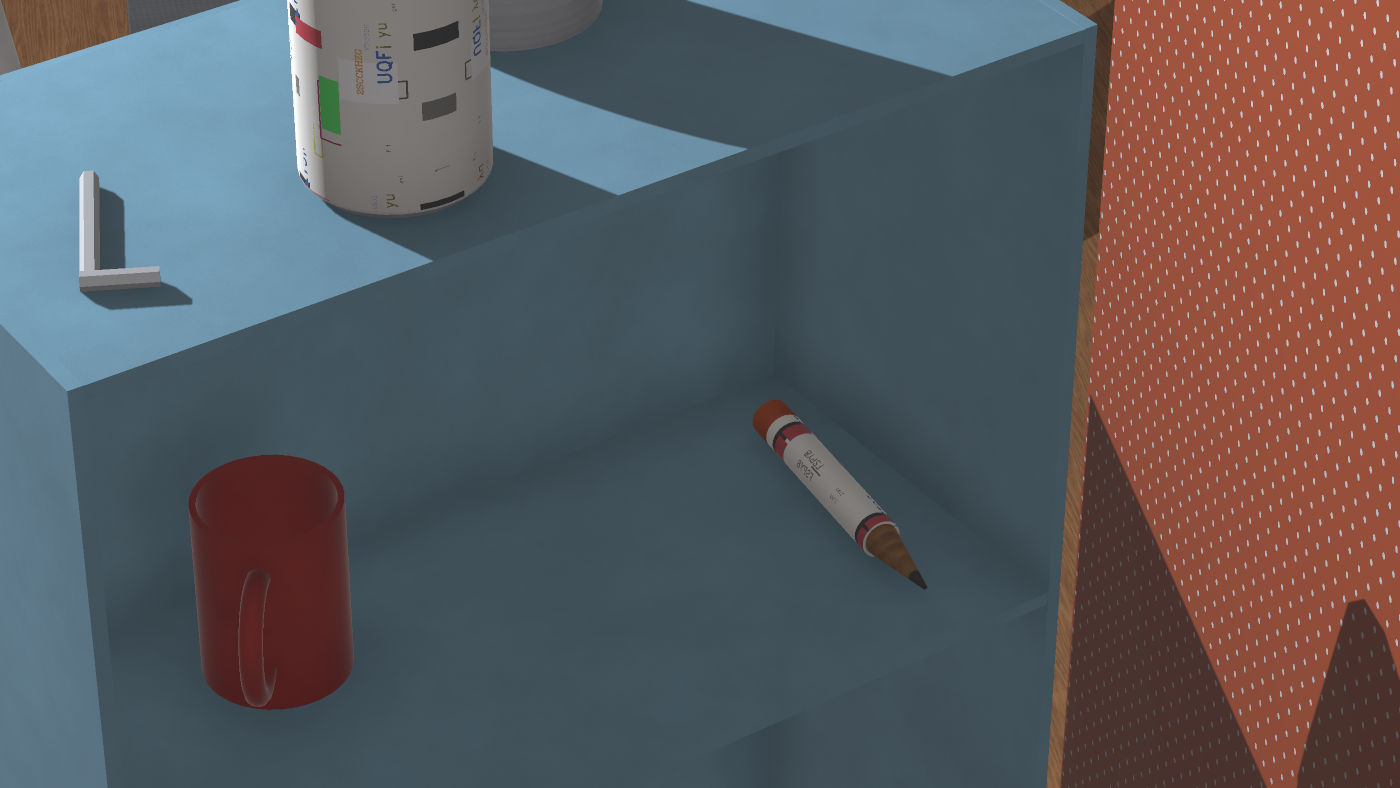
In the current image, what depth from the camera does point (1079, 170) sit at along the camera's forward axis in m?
1.68

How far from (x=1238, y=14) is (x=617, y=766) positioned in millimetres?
895

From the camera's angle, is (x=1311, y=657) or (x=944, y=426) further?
(x=1311, y=657)

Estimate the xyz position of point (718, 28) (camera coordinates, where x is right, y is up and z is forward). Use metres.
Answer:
(0.007, 0.147, 1.643)

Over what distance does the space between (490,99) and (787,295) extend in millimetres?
405

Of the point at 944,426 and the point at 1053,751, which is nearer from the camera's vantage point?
the point at 944,426

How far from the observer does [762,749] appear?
6.801ft

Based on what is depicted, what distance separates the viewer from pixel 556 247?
1.82m

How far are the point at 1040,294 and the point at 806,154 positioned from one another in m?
0.17

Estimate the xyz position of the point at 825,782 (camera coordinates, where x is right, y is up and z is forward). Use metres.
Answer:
(0.063, -0.194, 2.035)

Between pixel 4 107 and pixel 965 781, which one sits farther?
pixel 965 781

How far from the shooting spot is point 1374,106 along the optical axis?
2195mm

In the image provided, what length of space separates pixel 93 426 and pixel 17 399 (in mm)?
244

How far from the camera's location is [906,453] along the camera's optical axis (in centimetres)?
186.6

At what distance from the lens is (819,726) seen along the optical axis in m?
2.02

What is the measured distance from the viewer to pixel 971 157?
1742 millimetres

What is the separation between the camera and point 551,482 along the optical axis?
1.87m

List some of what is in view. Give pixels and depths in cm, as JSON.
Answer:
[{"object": "mug", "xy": [272, 581], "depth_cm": 169.6}]
